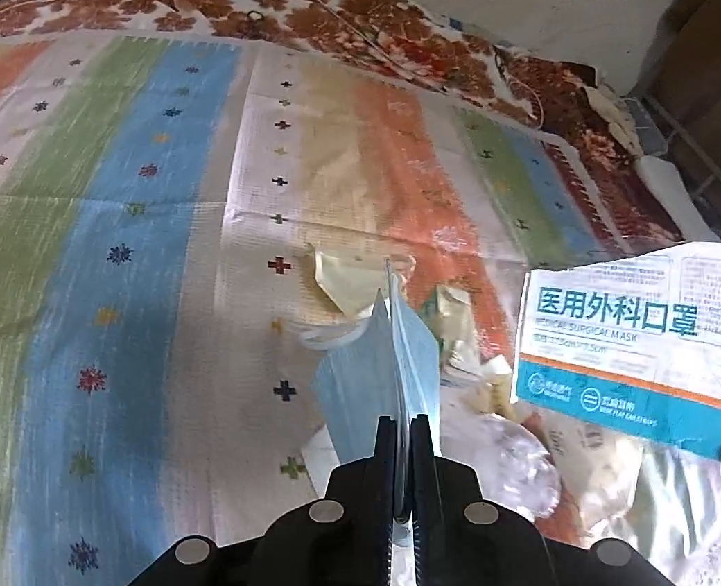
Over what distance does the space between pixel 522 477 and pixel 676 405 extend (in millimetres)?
122

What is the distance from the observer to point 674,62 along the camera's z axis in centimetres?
87.6

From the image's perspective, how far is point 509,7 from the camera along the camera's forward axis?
0.907 metres

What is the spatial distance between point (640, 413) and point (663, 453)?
341 mm

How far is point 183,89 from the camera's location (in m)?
0.488

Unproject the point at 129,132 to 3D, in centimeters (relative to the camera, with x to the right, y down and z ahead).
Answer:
(-26.5, -18.5, 41.0)

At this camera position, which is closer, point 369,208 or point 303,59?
point 369,208

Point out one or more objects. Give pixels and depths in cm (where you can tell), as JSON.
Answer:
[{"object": "blue surgical mask", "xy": [389, 355]}, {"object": "striped sheet", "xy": [83, 216], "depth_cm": 32.6}, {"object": "packet", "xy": [672, 349], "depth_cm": 15.2}]

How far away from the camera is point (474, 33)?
3.036 ft

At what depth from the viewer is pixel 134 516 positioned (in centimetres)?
20.6

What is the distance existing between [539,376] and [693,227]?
3.096ft

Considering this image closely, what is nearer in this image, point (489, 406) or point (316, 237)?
point (489, 406)

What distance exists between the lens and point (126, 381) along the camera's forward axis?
258mm

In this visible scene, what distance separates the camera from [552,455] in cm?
32.0

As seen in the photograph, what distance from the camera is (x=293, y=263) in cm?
37.3

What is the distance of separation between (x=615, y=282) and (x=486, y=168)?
0.491 metres

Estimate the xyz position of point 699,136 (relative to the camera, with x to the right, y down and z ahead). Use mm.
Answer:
(932, -474, 860)
